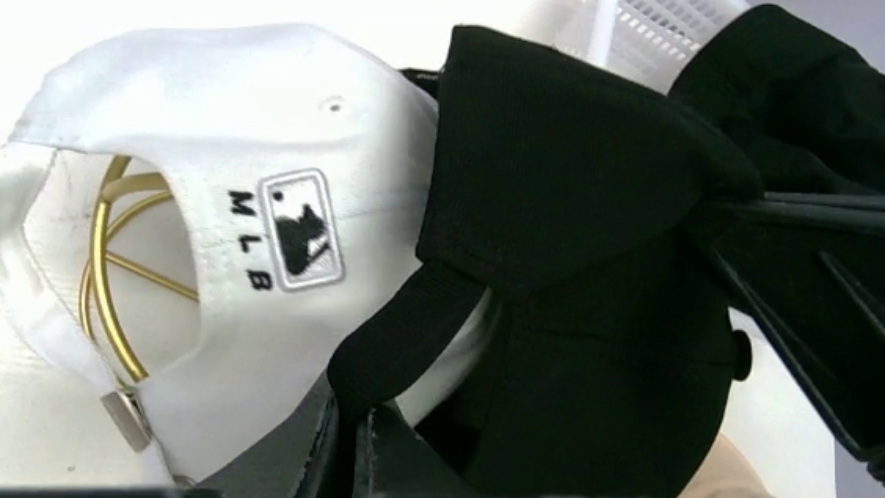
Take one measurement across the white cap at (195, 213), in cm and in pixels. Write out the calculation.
Physical size ≈ 13.6 cm
Opposite edges: (61, 368), (345, 41)
Apparent size = √((345 - 61)² + (368 - 41)²) = 433 px
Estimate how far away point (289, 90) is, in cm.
17.7
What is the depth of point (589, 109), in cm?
15.2
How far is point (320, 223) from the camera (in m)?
0.165
